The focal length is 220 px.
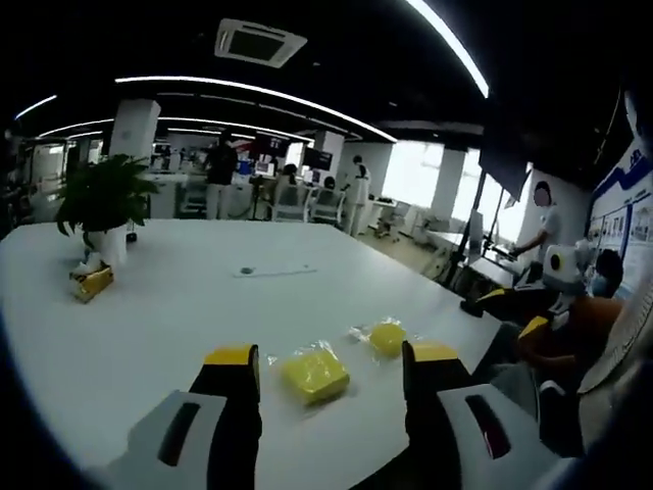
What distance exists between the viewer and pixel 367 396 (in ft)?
0.972

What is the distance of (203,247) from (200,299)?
333mm

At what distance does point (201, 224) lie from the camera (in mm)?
944

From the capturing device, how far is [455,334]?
50.2 cm

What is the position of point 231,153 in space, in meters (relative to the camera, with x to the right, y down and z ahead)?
(-1.312, -1.201, 2.446)

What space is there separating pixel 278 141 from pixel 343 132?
11.167ft

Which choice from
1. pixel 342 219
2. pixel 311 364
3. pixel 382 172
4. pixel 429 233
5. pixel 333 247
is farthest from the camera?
pixel 382 172

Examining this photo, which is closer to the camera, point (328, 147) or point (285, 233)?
point (285, 233)

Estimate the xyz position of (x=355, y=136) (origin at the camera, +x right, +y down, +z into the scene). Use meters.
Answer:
(0.757, -3.328, 6.007)

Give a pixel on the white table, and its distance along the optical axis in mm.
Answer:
[184, 306], 393 mm

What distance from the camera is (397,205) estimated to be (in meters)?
4.993

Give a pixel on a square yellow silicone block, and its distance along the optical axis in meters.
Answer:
(314, 376), 0.283 meters

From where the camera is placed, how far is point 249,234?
954 mm

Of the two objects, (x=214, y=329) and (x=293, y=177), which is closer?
(x=214, y=329)

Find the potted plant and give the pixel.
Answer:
(102, 199)

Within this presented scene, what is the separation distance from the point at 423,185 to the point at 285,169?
147.24 inches

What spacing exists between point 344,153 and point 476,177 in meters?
4.273

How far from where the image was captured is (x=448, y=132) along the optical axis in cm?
371.8

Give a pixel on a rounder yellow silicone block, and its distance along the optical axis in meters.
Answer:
(387,337), 0.409 meters

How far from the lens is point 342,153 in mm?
6490

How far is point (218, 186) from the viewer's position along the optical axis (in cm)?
254.6
